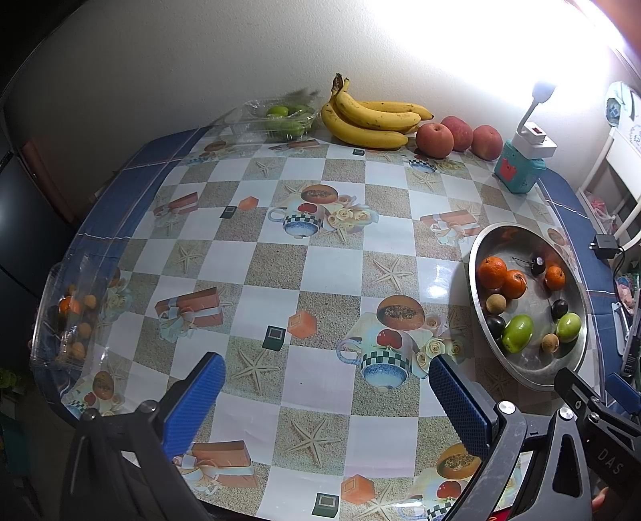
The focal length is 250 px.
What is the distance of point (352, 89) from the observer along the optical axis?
16.42 inches

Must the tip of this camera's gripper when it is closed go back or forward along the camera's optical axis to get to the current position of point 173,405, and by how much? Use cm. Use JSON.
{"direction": "back", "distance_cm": 6.5}

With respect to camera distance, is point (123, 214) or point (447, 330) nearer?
point (447, 330)

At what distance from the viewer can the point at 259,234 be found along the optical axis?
31.2 centimetres

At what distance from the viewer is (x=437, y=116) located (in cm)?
42.6

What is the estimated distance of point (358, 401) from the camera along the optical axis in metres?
0.212

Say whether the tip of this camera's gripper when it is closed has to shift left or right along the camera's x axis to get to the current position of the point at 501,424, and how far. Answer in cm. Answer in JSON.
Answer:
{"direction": "right", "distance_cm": 6.0}

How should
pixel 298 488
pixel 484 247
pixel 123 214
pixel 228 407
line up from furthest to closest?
pixel 123 214 > pixel 484 247 > pixel 228 407 > pixel 298 488

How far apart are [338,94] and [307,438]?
528mm

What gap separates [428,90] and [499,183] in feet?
0.833

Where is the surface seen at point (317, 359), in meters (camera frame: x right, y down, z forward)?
(-0.007, 0.075, 0.233)

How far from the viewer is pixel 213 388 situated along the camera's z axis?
0.306 feet

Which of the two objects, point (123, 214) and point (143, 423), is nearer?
point (143, 423)

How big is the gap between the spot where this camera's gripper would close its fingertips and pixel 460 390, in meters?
0.075

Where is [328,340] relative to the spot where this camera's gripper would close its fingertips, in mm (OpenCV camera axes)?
(4, 23, 112)

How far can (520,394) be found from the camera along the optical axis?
19.6cm

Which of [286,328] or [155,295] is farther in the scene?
[155,295]

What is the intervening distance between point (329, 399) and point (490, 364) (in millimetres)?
183

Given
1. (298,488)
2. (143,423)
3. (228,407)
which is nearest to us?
(143,423)

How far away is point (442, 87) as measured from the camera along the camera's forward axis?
14.39 inches

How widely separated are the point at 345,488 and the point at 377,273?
0.766 feet

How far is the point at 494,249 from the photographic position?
0.930ft

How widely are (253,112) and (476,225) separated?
0.515m

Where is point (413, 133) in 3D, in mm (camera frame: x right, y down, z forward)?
(191, -320, 436)

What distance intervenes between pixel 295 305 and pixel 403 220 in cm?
18.5

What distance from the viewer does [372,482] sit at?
16.9cm

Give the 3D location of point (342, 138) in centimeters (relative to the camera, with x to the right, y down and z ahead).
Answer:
(3.2, -26.5, 39.8)
